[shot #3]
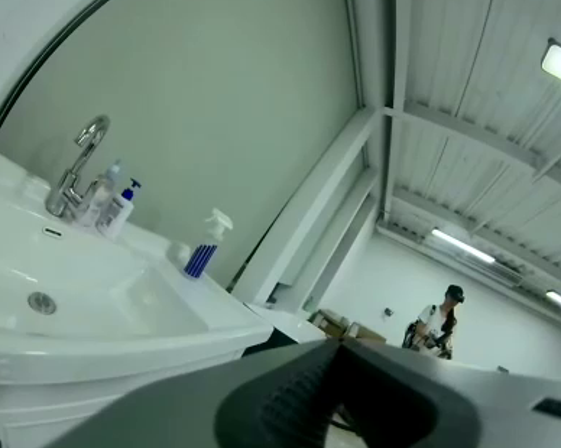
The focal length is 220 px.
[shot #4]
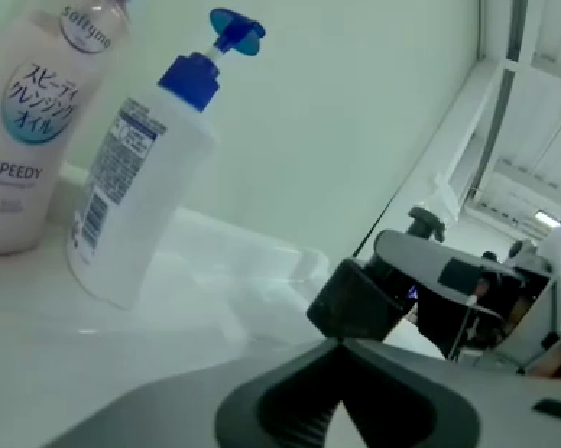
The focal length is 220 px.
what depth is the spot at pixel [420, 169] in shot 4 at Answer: I'd estimate 1.07 m.
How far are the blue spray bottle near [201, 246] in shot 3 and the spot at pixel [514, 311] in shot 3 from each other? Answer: 5.57 m or so.
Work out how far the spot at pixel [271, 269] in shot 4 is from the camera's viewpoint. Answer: Roughly 0.31 m from the viewpoint.
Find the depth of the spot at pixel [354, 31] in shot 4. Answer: Approximately 0.42 m.
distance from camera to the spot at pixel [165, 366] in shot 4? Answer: Estimated at 0.11 m.
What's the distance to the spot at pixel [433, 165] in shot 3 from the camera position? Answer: Somewhere near 2.24 m.
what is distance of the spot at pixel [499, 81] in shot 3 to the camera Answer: About 0.96 m from the camera.
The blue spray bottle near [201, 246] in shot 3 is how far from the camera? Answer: About 0.75 m.
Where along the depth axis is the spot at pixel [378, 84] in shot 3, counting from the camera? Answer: It's roughly 1.56 m from the lens.
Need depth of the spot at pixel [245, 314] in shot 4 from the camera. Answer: It's 0.21 m away.
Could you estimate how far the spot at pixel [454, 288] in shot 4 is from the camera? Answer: 0.10 m or so.
